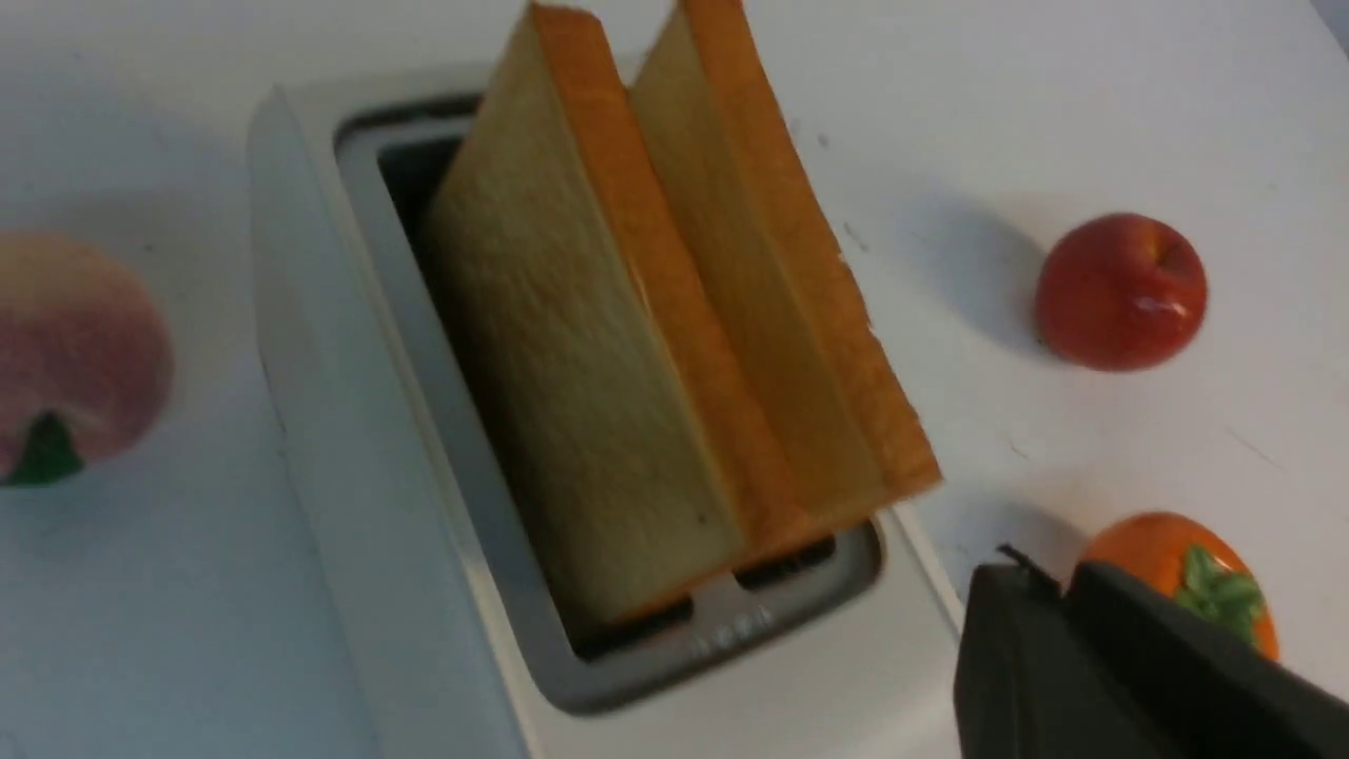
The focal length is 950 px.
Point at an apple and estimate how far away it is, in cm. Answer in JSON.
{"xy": [1121, 292], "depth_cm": 46.0}
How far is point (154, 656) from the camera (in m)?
0.317
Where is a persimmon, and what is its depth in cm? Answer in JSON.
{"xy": [1148, 538], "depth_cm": 40.6}
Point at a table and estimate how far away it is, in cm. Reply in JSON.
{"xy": [158, 631], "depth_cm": 32.0}
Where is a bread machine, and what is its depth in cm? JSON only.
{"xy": [348, 475], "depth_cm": 26.0}
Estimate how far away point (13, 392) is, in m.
0.280
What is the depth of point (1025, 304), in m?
0.530
